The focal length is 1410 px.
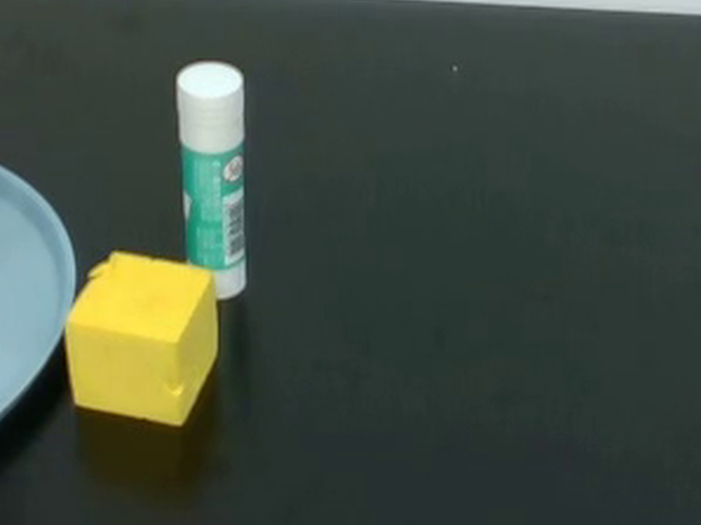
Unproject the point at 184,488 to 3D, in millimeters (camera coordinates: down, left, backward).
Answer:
(55, 40, -346)

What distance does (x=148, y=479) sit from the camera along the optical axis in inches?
13.66

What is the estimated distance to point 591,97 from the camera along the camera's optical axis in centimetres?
48.2

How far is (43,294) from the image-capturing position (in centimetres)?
38.8

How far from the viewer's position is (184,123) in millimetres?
361

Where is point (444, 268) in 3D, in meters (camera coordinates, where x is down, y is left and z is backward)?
(0.002, -0.027, -0.412)

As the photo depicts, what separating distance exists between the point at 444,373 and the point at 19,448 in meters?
0.111

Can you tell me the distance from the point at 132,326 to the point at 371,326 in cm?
7.5

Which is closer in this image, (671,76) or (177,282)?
(177,282)

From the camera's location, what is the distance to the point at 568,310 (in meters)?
0.400

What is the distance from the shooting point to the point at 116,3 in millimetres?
515

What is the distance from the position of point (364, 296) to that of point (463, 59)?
13.0 centimetres

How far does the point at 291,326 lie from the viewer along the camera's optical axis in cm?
39.1

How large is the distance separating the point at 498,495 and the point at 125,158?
17.1cm

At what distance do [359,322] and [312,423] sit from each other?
0.040 meters

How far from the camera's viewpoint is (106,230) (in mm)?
419

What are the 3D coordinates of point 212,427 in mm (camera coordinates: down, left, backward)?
(42, 35, -361)

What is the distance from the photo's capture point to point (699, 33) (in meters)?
0.517

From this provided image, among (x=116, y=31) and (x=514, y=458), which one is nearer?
(x=514, y=458)
